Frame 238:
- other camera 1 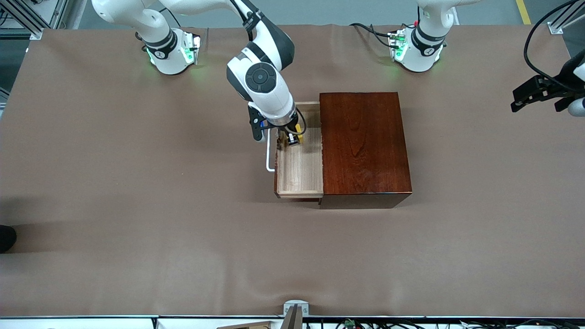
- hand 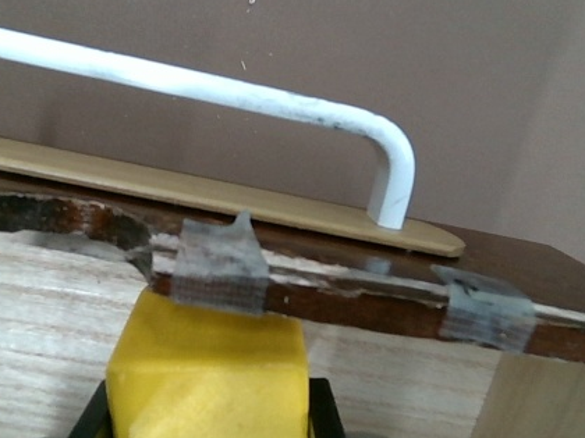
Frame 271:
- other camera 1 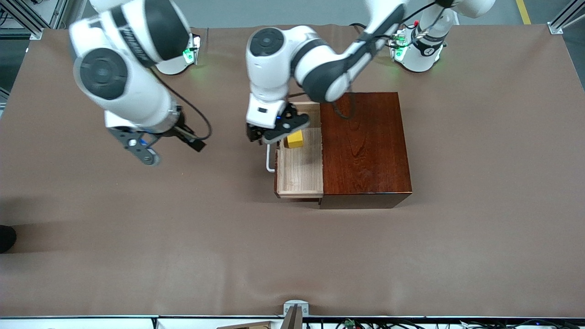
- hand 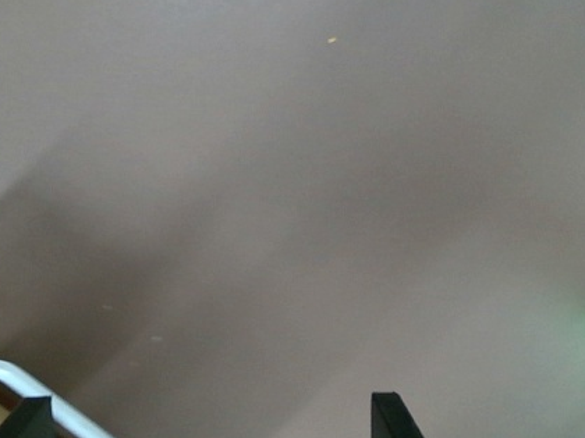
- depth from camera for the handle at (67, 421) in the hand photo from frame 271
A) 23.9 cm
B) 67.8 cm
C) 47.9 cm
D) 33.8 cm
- D
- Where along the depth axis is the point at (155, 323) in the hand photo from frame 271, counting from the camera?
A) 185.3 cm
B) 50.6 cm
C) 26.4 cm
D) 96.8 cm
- B
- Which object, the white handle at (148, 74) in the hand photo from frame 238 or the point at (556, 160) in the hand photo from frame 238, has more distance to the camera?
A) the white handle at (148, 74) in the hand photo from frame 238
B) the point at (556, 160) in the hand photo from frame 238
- B
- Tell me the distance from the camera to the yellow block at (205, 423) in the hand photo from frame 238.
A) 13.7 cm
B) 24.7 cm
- A
